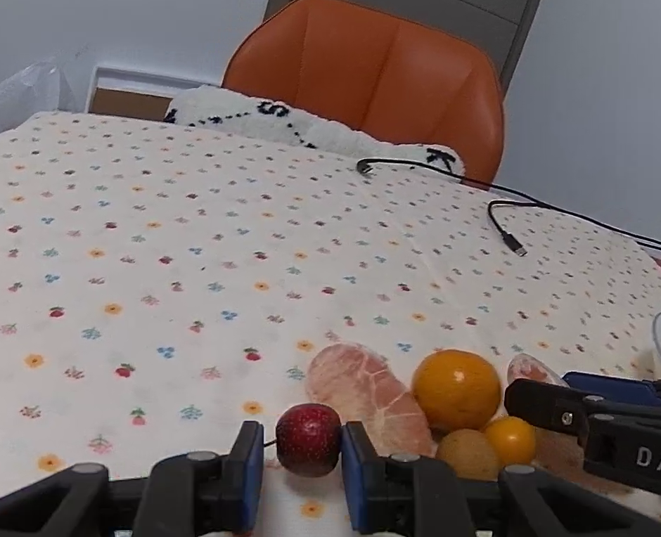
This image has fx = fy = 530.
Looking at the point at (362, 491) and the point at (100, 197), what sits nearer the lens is the point at (362, 491).
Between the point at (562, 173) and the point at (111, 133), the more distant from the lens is the point at (562, 173).
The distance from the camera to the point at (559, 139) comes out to 1.45 meters.
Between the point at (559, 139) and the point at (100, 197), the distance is 1.46 meters.
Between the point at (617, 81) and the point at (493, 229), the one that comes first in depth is the point at (493, 229).
